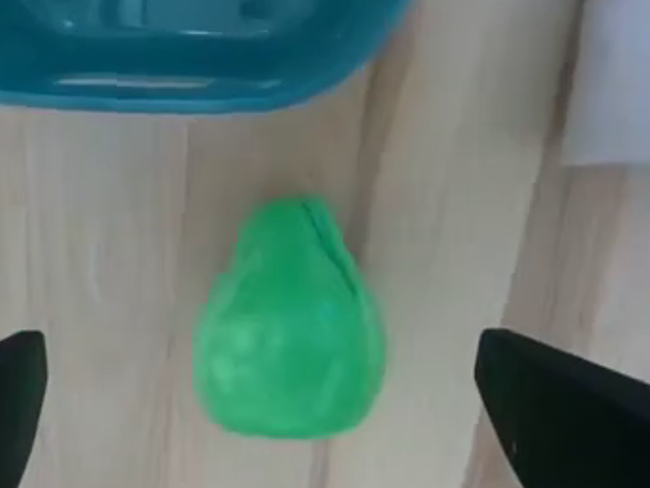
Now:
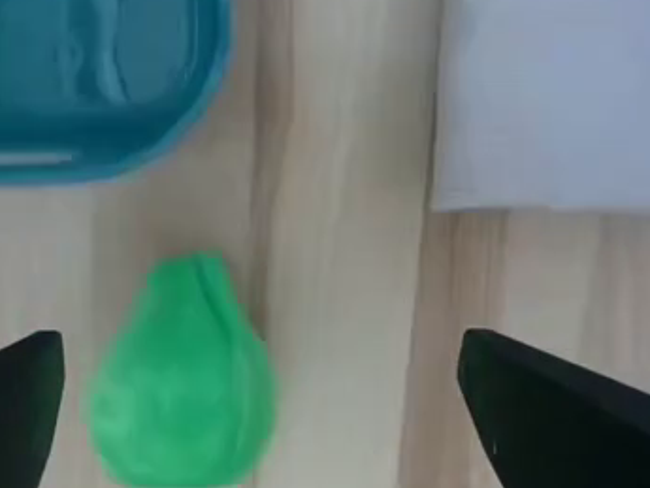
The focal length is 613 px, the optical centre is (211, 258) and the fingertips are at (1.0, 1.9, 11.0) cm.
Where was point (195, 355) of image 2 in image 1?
[306, 302]
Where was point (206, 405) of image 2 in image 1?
[316, 354]
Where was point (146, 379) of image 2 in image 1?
[257, 324]
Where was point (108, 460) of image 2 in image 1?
[214, 406]
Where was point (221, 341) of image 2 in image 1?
[339, 291]
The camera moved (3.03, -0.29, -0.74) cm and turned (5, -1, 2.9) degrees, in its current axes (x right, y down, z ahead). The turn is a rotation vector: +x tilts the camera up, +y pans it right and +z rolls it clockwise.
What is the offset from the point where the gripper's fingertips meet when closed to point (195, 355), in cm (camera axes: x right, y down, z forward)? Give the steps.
Same point in image 1: (306, 302)
Lens distortion: small
Corrected for the turn = (306, 302) rotated by (-5, 1, -2.9) degrees = (321, 351)
Shift in x = 321 − 195 = 126 px
Pixels from centre = 321 − 211 = 110 px
Depth = (focal length × move right − pixels from centre × move ahead) / shift = (613 × 3.03 − 110 × (-0.74)) / 126 = (1857.39 − (-81.4)) / 126 = 1938.79 / 126 = 15.4 cm
Right of the camera = (x − centre x) × depth / focal length = (195 − 211) × 15.4 / 613 = -0.4 cm
Down from the camera = (y − centre y) × depth / focal length = (355 − 258) × 15.4 / 613 = 2.4 cm
From the fingertips = (right, down, depth) − fingertips = (-0.4, 2.4, 15.4) − (1.0, 1.9, 11.0) = (-1.4, 0.5, 4.4) cm
Would closing now pinch that exact spot? no
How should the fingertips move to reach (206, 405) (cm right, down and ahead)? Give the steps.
Same point in image 1: (316, 354)
Lens distortion: small
Corrected for the turn = (316, 354) rotated by (-5, 1, -2.9) degrees = (335, 404)
Shift in x = 335 − 206 = 129 px
Pixels from centre = 335 − 211 = 124 px
Depth = (focal length × move right − pixels from centre × move ahead) / shift = (613 × 3.03 − 124 × (-0.74)) / 129 = (1857.39 − (-91.76)) / 129 = 1949.15 / 129 = 15.1 cm
Right of the camera = (x − centre x) × depth / focal length = (206 − 211) × 15.1 / 613 = -0.1 cm
Down from the camera = (y − centre y) × depth / focal length = (405 − 258) × 15.1 / 613 = 3.6 cm
From the fingertips = (right, down, depth) − fingertips = (-0.1, 3.6, 15.1) − (1.0, 1.9, 11.0) = (-1.1, 1.7, 4.1) cm
Would closing now pinch that exact spot? no
